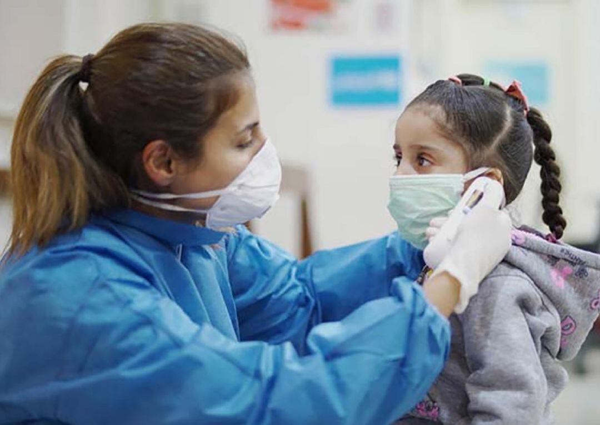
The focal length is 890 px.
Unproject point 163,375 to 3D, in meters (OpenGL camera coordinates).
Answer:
(-0.16, -0.19, -1.04)

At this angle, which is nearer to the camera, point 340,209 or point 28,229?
point 28,229

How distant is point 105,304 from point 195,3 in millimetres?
2810

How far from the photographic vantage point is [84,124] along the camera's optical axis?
3.96 ft

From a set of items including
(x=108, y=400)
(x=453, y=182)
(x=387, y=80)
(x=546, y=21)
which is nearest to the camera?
(x=108, y=400)

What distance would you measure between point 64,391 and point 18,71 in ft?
6.58

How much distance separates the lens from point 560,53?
6.14m

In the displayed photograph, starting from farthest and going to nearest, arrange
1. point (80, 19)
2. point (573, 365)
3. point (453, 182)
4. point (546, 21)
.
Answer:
1. point (546, 21)
2. point (573, 365)
3. point (80, 19)
4. point (453, 182)

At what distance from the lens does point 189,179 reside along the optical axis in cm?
123

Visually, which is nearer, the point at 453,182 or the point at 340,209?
the point at 453,182

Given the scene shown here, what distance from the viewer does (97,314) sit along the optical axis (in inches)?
41.6

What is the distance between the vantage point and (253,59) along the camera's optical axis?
3691 mm

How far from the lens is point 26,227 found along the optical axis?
1.18 metres

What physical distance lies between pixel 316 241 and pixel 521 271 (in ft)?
7.89

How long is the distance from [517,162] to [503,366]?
338 mm

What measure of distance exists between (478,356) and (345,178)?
2.57 m

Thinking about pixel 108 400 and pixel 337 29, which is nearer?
pixel 108 400

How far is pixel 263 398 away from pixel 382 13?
9.57ft

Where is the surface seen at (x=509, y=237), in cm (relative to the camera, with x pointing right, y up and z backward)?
(29, -3, -122)

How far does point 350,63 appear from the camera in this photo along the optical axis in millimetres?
3715

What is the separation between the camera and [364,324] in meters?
1.08

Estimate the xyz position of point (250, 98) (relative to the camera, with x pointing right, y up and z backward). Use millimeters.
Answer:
(-68, 157, -1225)

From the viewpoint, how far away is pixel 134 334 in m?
1.05
